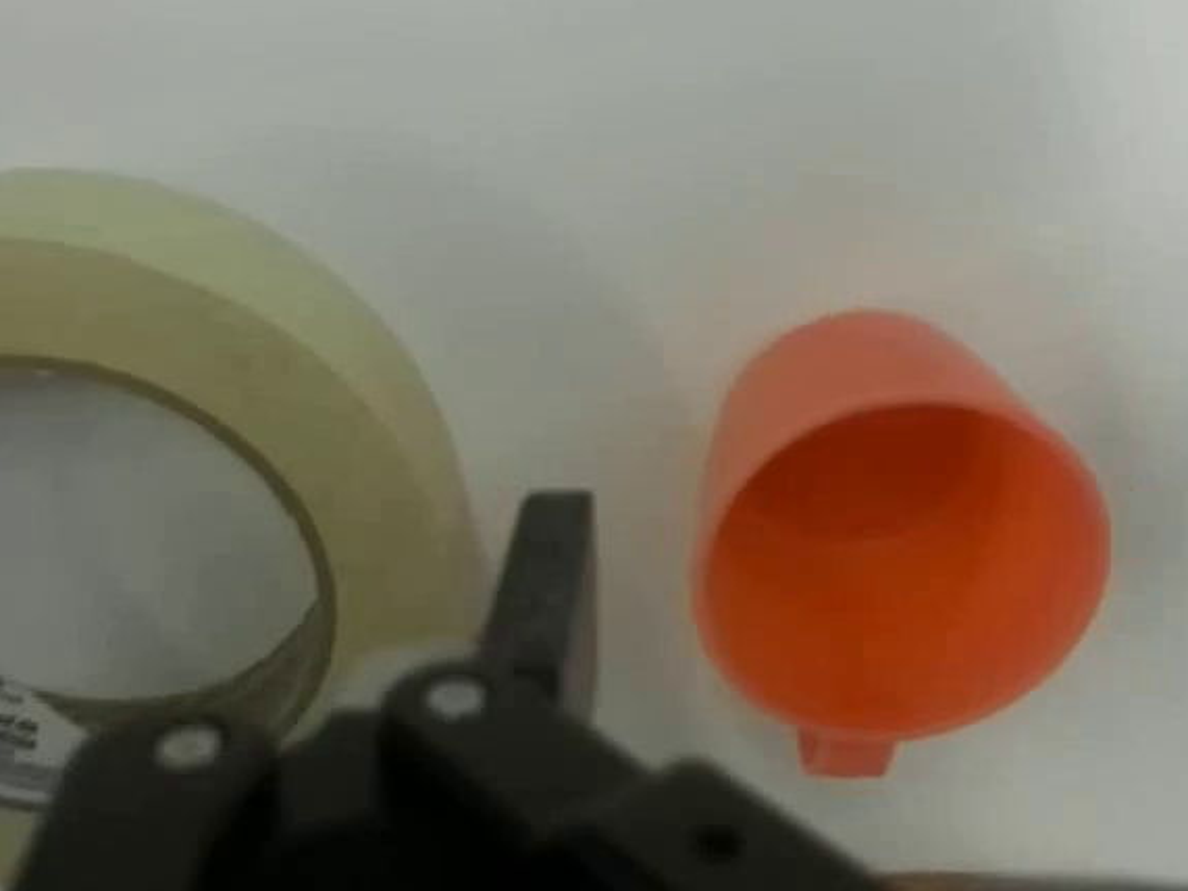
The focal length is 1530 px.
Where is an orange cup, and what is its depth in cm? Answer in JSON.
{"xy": [906, 531], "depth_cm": 25.7}
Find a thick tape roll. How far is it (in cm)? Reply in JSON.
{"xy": [100, 275], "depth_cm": 20.2}
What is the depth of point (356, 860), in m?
0.11
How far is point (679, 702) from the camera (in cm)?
27.2
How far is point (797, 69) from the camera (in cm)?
22.4
